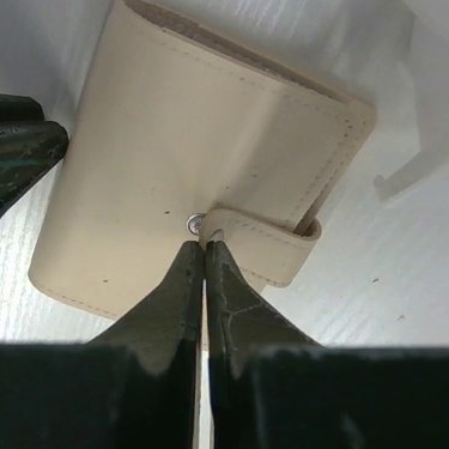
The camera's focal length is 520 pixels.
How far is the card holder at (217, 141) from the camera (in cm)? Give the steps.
Actual span ≈ 7.9 cm
Opposite edges: (72, 136), (314, 242)
Span in pixels = √((314 − 72)² + (242 − 136)²) = 264 px
Depth = focal length × actual span ÷ span in pixels = 520 × 7.9 ÷ 264 = 15.6 cm
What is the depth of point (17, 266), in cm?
19.8
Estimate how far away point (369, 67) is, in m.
0.14
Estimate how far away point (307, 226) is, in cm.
15.7
